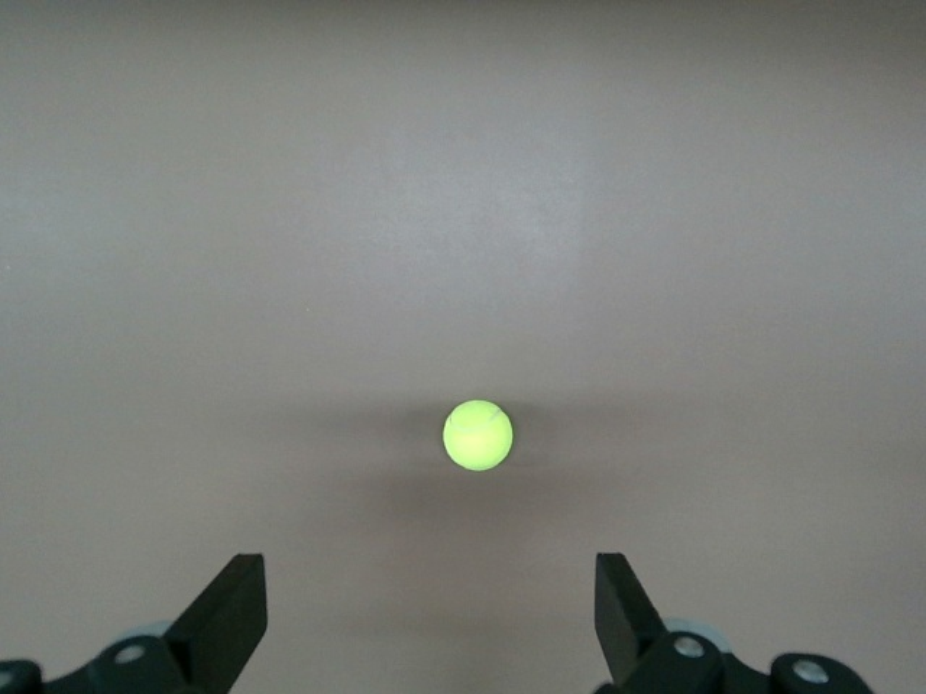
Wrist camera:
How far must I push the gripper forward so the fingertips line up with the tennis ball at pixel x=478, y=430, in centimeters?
roughly 33.3 centimeters

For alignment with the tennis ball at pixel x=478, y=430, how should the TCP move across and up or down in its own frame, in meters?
0.019 meters to the right, then 0.035 meters down

